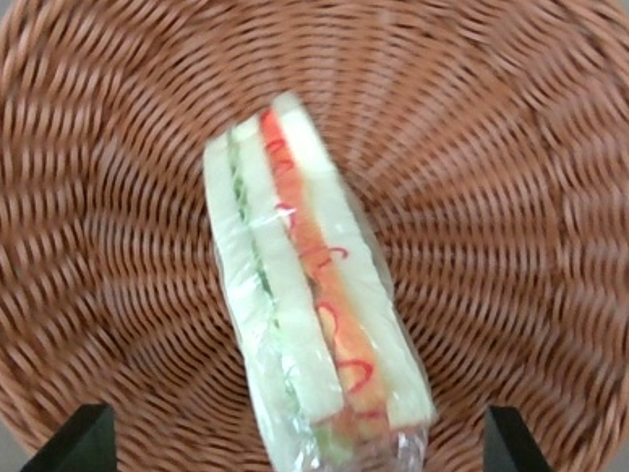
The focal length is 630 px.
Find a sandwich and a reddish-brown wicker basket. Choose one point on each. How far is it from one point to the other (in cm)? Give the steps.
Sandwich: pixel (305, 305), depth ≈ 18.3 cm
Reddish-brown wicker basket: pixel (524, 140), depth ≈ 27.9 cm
Gap across the image ≈ 10.8 cm
Depth gap = 27.9 − 18.3 = 9.6 cm
Total distance = √(gap across the image² + depth gap²) = √(10.8² + 9.6²) = 14.4 cm
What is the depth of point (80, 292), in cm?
29.0
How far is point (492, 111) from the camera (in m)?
0.28
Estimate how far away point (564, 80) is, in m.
0.26
